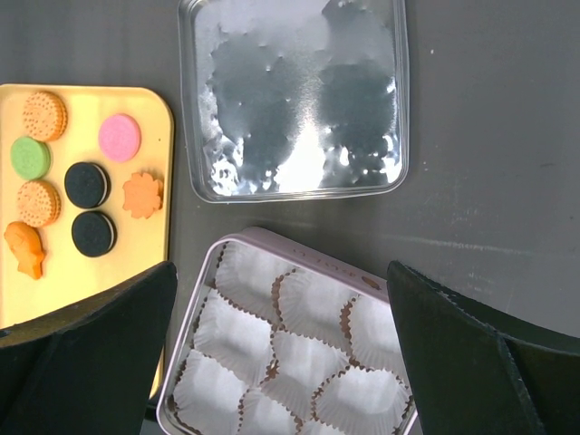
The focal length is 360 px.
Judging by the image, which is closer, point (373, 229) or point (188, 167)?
point (373, 229)

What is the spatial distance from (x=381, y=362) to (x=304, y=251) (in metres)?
0.103

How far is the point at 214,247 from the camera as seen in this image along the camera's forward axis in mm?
270

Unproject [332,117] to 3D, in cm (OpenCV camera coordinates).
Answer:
(3.4, -8.4, 28.9)

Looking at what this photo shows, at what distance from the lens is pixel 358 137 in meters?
0.286

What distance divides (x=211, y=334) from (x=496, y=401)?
0.281 m

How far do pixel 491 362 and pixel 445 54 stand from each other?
0.256 meters

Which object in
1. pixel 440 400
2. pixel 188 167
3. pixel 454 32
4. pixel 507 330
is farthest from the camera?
pixel 188 167

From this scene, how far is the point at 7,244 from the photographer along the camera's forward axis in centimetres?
36.8

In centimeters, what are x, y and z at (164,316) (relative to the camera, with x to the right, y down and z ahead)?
(-4.7, 3.6, 13.3)

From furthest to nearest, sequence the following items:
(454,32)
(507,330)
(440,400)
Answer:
(454,32) → (440,400) → (507,330)

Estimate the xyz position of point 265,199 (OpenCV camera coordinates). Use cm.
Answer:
(-2.1, -1.8, 30.9)

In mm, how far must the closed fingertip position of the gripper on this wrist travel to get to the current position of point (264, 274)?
163

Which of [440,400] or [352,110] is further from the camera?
[352,110]

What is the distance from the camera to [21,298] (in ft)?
1.283

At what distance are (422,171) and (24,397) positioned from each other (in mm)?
271

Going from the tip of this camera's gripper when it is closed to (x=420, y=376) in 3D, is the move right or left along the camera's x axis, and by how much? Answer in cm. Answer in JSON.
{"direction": "right", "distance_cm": 4.6}

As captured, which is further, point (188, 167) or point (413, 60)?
point (188, 167)

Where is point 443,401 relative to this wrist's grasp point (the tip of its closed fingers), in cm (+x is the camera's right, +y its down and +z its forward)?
(4.6, 3.0, -5.2)

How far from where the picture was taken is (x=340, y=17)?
280 millimetres

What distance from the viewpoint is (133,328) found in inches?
4.17

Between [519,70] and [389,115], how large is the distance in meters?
0.095

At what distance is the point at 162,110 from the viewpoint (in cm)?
32.3

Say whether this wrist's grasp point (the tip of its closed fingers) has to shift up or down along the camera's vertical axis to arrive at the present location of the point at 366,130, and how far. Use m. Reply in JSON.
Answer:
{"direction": "up", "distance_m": 0.092}

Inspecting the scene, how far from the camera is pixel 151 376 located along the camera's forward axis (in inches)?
4.74

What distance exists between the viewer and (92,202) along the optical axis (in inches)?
13.44

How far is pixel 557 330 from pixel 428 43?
0.237 m
